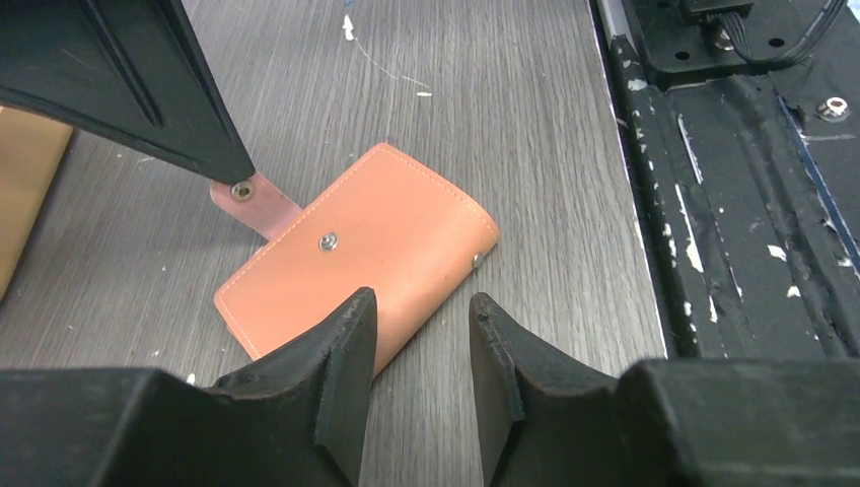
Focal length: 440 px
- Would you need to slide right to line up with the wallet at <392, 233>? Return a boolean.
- False
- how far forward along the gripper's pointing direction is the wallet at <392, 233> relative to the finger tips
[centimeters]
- 3.7 cm.
